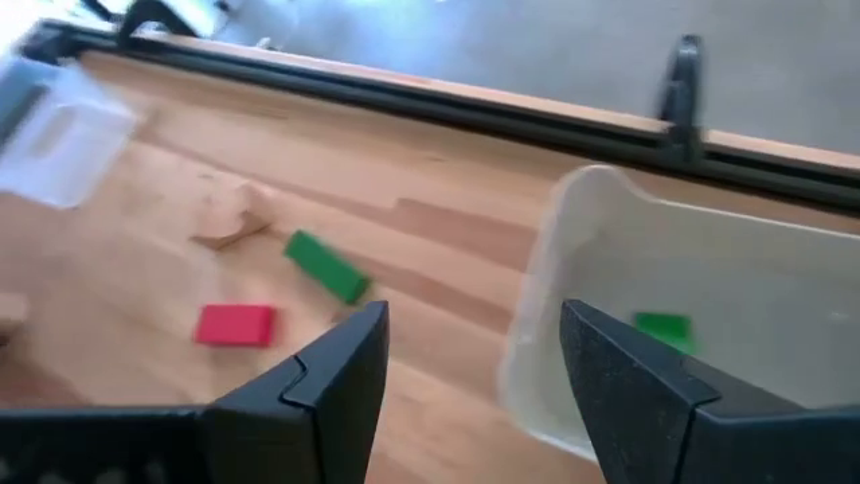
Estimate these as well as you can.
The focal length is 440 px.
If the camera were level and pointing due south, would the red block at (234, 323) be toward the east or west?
east
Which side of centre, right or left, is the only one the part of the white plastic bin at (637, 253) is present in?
right
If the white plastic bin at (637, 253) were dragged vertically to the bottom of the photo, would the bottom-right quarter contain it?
yes
